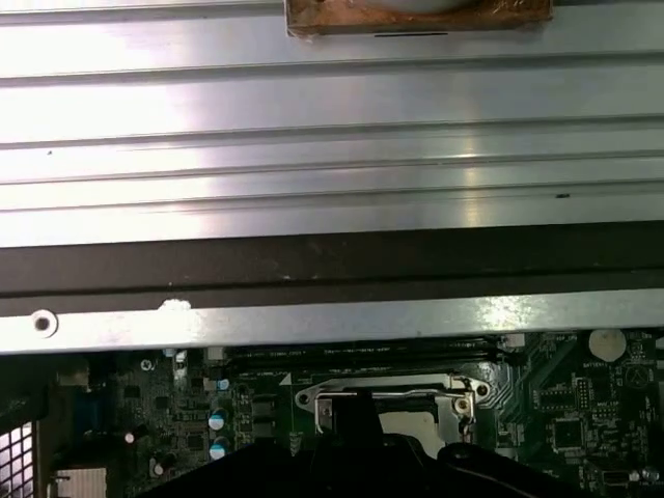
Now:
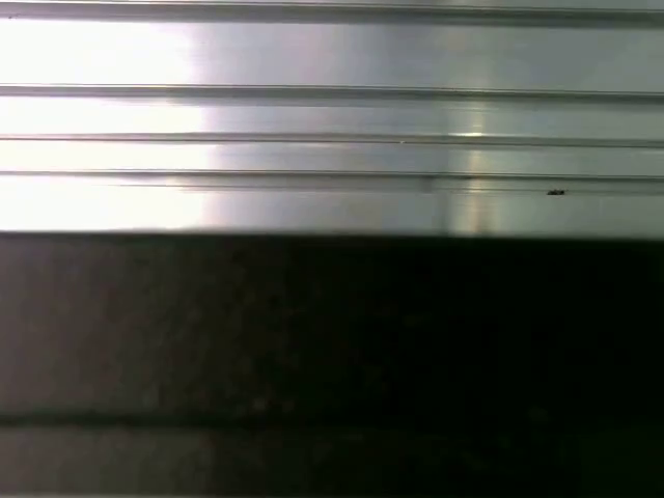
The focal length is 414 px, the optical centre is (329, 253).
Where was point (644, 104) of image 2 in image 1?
[626, 123]
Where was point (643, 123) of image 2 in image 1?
[627, 138]
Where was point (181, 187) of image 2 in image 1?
[267, 207]
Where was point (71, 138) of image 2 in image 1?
[178, 174]
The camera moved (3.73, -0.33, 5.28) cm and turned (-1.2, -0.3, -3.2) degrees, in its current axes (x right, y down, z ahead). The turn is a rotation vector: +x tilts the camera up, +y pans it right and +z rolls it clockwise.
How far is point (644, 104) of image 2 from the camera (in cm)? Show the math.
Same point in image 1: (626, 123)
Lens distortion: small
With the camera's turn undone = (626, 123) rotated by (1.2, 0.3, 3.2) degrees = (638, 130)
Parallax in y = 130 - 104 = 26 px
Pixels from centre = 130 - 253 = -123 px
Depth = (focal length * move down - pixels from centre * move ahead) / parallax = (414 * (-0.33) - (-123) * 5.28) / 26 = (-136.62 - (-649.44)) / 26 = 512.82 / 26 = 19.7 cm
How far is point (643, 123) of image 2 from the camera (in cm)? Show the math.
Same point in image 1: (627, 138)
Lens distortion: small
With the camera's turn undone = (627, 138) rotated by (1.2, 0.3, 3.2) degrees = (638, 145)
Parallax in y = 145 - 123 = 22 px
Pixels from centre = 145 - 253 = -108 px
Depth = (focal length * move down - pixels from centre * move ahead) / parallax = (414 * (-0.33) - (-108) * 5.28) / 22 = (-136.62 - (-570.24)) / 22 = 433.62 / 22 = 19.7 cm
